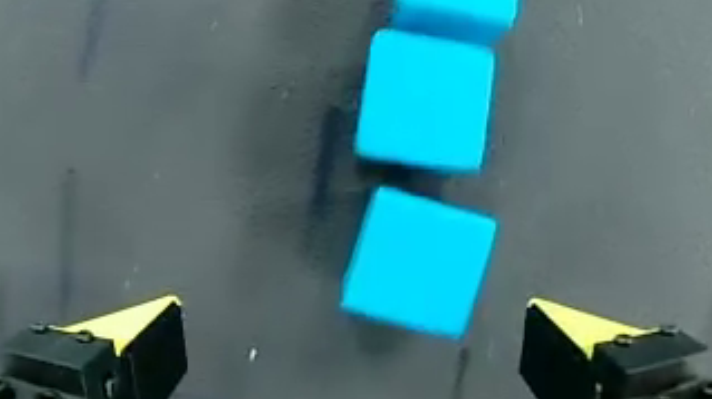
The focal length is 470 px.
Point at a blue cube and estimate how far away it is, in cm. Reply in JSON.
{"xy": [422, 248], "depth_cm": 10.6}
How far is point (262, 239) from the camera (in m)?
0.134
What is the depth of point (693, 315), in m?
0.131
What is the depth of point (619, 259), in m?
0.133
